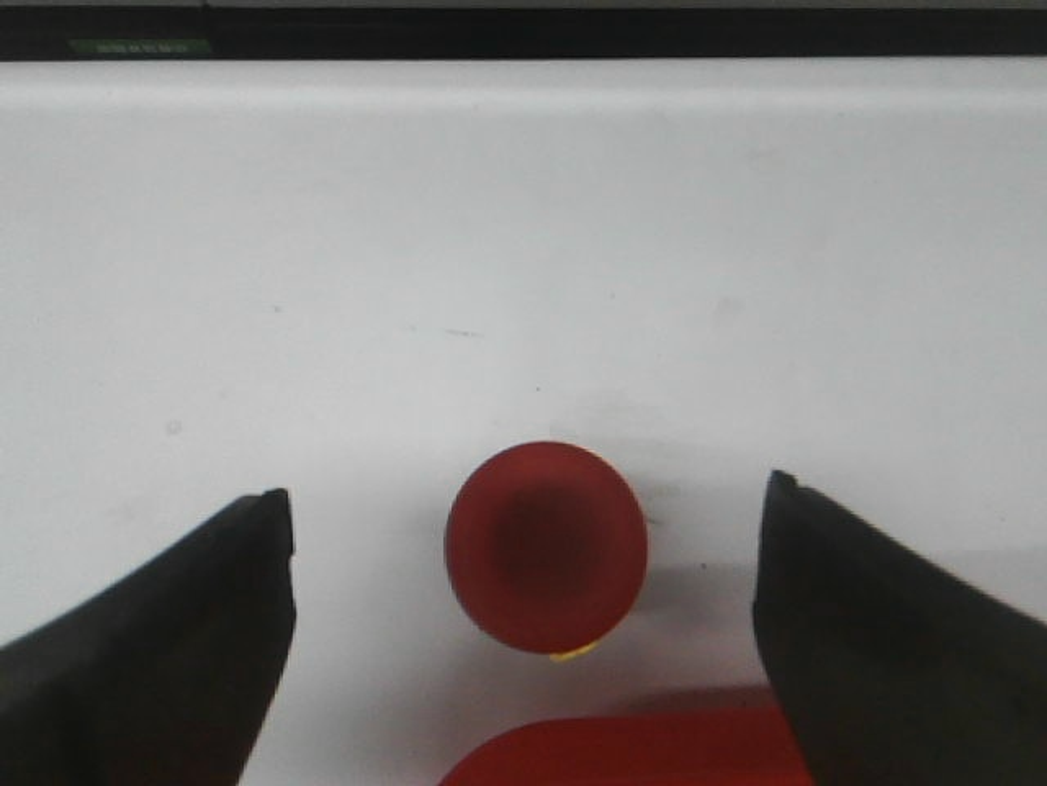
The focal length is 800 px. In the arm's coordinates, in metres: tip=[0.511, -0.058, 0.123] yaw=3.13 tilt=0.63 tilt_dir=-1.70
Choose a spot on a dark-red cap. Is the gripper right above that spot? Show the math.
Dark-red cap: at (547, 546)
Where the gripper would land: (504, 588)
Offset right in the image ~ 0.007 m
Offset up in the image ~ 0.007 m
Image right, in the arm's axes = (cos(yaw), sin(yaw)) = (cos(3.13), sin(3.13)) = (-1.000, 0.012)
Image up, in the arm's axes = (-sin(yaw), cos(yaw)) = (-0.012, -1.000)
Move = offset right * image right + offset up * image up = 0.007 * (-1.000, 0.012) + 0.007 * (-0.012, -1.000) = (-0.007, -0.007) m
New position = tip + move = (0.511, -0.058) + (-0.007, -0.007) = (0.504, -0.065) m
Length of the move = sqrt((-0.007)**2 + (-0.007)**2) = 0.010 m
Lined up (within 0.02 m)? 0.010 < 0.02, so yes
